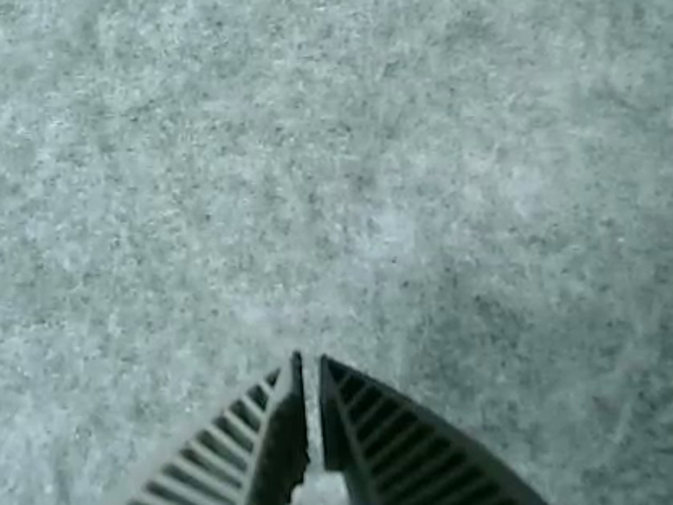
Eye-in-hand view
Q: Can you tell how far point 365,254 is from the camera? Tell me briefly.
A: Roughly 16.6 cm from the viewpoint.
Q: Of the two, point 357,459 and point 242,338, which one is farther back? Tell me briefly.
A: It would be point 242,338.
Q: Work out how far point 97,447 is from the camera's viewpoint. Tell me briefly.
A: That's 17.3 cm.
